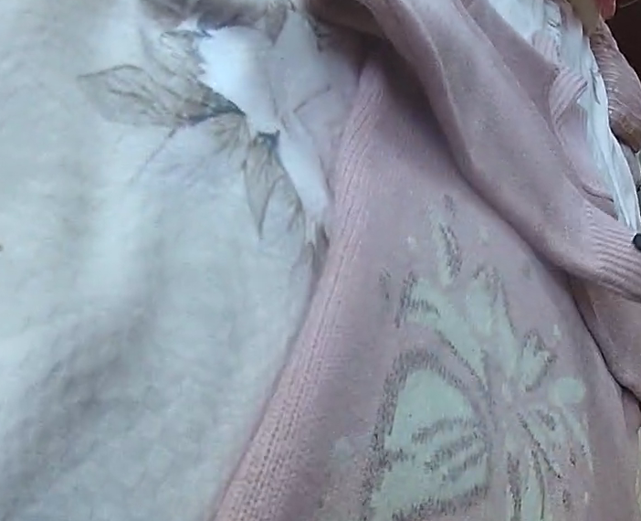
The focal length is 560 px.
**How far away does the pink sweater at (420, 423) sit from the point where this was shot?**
It's roughly 20.0 cm from the lens.

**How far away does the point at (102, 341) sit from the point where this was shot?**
It's roughly 12.0 cm from the lens.

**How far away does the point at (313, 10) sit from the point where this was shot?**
It's roughly 23.9 cm from the lens.

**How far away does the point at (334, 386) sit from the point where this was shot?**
It's roughly 17.2 cm from the lens.

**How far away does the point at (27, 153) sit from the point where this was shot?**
It's roughly 11.7 cm from the lens.

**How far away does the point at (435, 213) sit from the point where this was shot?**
It's roughly 26.3 cm from the lens.

